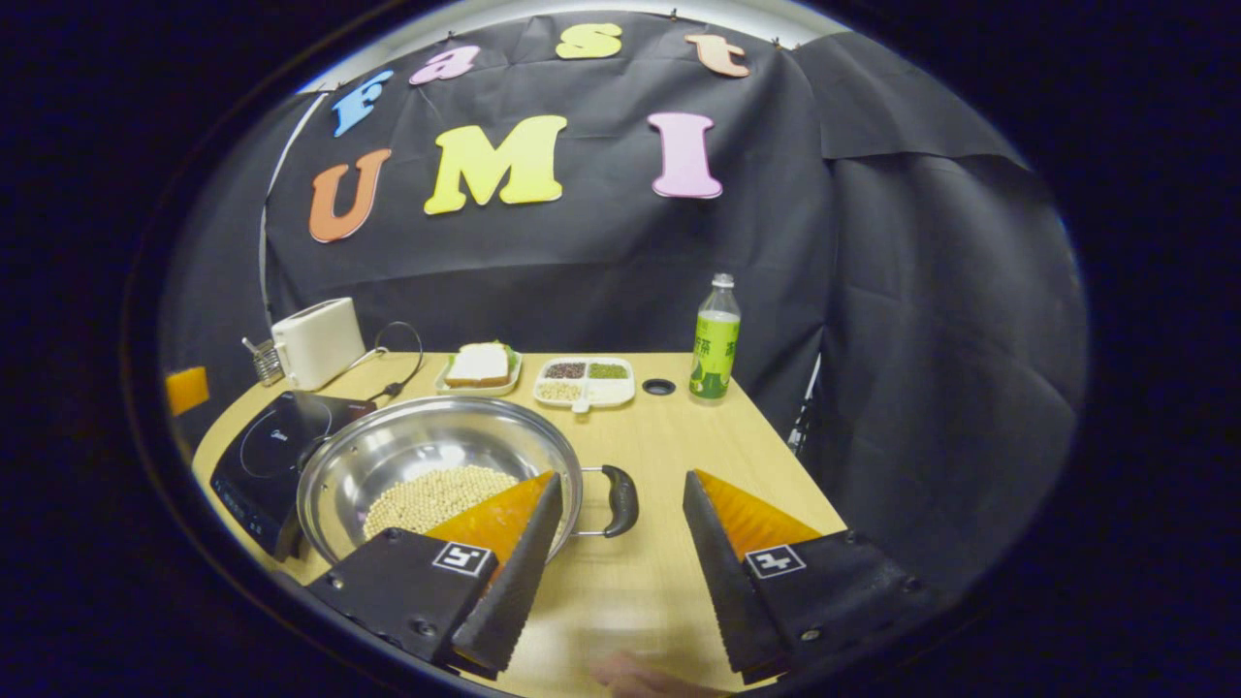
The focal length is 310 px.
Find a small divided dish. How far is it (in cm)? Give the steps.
Position in the image: (566, 379)
Edges: (535, 381), (634, 381)
Size in pixels = 634 - 535 = 99 px
Real size ≈ 16.4 cm
Depth = focal length · real size / size in pixels = 310 · 16.4 / 99 = 51.4 cm
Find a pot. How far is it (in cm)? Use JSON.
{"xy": [446, 432], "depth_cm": 30.3}
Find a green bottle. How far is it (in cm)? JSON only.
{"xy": [717, 311], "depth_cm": 40.3}
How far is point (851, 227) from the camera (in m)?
0.569
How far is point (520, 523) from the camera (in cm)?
9.6
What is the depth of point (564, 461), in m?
0.246
